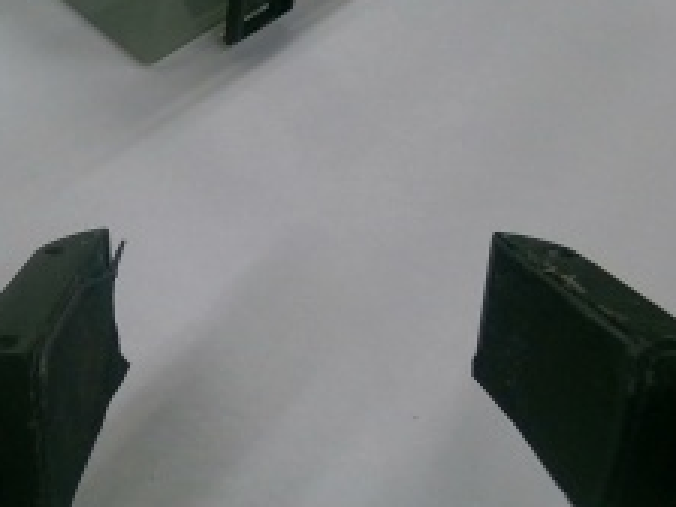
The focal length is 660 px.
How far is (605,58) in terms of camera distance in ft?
0.816

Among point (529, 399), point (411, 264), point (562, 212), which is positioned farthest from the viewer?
point (562, 212)

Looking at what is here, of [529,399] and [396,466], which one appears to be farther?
[396,466]

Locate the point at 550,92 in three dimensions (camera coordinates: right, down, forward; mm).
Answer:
(68, -53, 229)

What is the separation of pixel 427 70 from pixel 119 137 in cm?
10.2

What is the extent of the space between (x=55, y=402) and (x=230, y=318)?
0.256 feet

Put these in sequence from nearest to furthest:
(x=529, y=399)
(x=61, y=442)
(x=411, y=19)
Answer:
(x=61, y=442)
(x=529, y=399)
(x=411, y=19)

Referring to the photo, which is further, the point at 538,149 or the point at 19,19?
the point at 538,149

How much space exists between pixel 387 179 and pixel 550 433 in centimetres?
10.6

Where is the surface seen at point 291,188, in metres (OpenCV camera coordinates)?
(-0.013, -0.017, 0.173)

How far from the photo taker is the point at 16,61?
0.542ft

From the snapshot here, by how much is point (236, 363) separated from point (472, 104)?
0.118 m

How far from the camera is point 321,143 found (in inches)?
7.26

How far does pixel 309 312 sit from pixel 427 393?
0.107 feet

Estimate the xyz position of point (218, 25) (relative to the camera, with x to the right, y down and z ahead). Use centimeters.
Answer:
(-3.6, -6.9, 19.5)

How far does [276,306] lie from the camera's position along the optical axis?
0.153 metres

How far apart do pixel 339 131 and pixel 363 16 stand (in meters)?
0.053

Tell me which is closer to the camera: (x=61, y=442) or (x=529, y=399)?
(x=61, y=442)

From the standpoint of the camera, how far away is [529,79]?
0.228 m

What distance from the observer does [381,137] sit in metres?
0.193

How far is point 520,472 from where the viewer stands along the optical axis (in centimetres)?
15.2

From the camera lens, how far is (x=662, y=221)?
0.696 ft

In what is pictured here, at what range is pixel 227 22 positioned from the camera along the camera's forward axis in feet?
0.595
